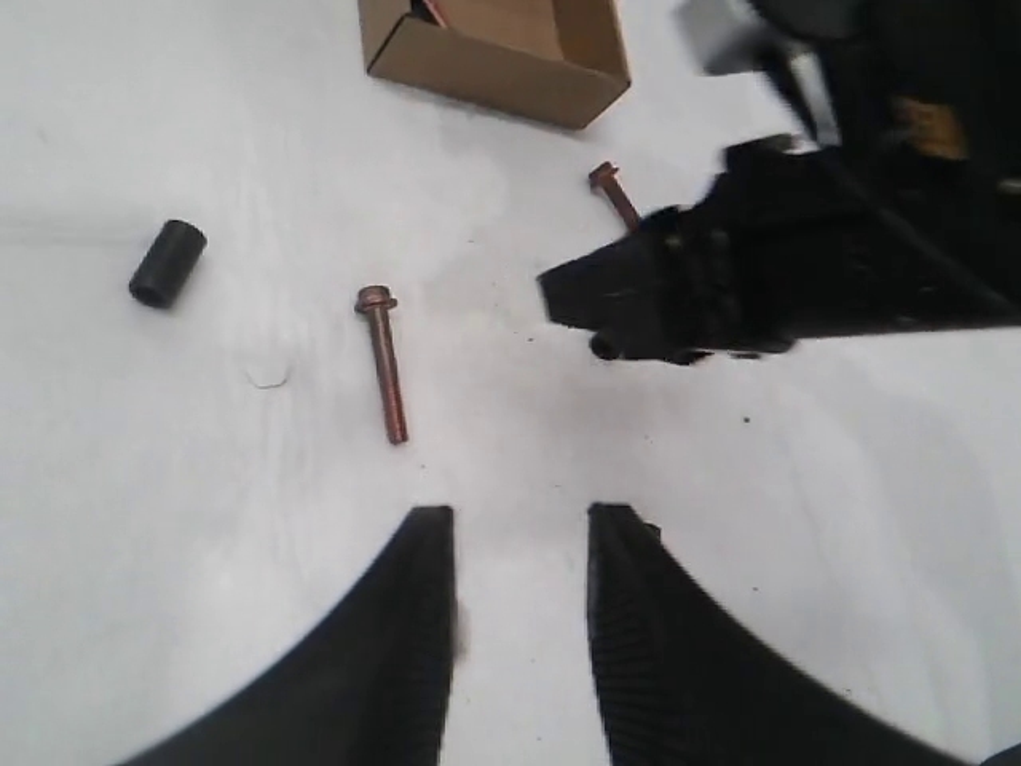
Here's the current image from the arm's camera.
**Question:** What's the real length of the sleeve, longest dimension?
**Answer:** 0.039 m.

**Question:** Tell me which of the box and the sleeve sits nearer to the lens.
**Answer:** The sleeve.

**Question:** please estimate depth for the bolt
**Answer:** 0.365 m.

